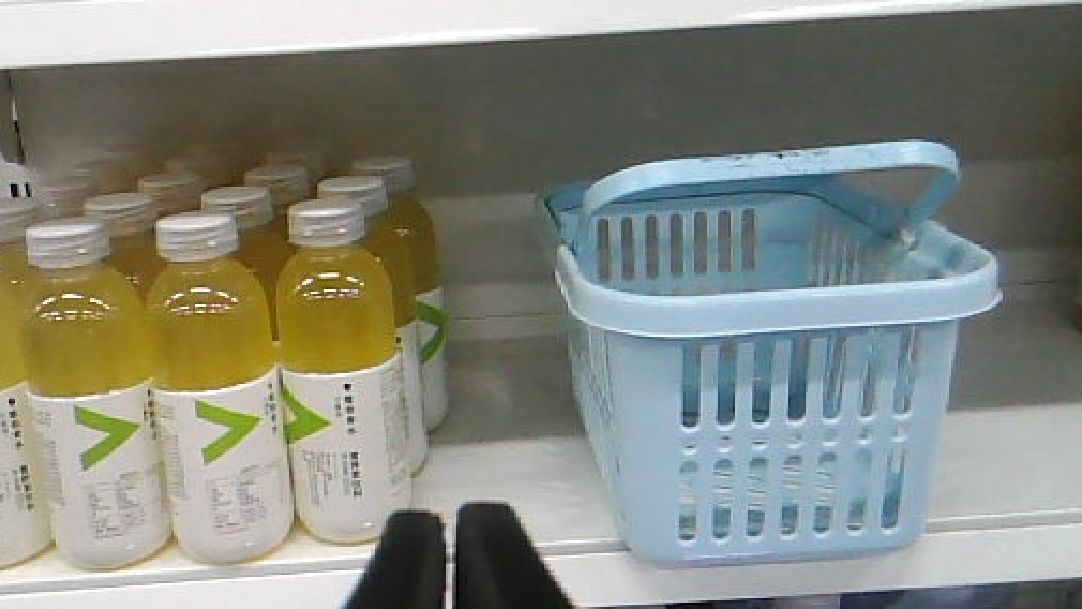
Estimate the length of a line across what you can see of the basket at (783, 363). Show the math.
Real size ≈ 20.3 cm
Endpoints: (764, 155), (801, 559)
Size in the image = √((801 − 764)² + (559 − 155)²) = 406 px
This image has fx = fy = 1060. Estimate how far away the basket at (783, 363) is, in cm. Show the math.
Depth = focal length × real size ÷ size in the image = 1060 × 20.3 ÷ 406 = 53.0 cm
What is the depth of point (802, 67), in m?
0.83
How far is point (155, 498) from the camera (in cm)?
56.6
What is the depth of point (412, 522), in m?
0.11
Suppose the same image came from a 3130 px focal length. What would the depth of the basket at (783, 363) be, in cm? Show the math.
Depth = focal length × real size ÷ size in the image = 3130 × 20.3 ÷ 406 = 156.5 cm
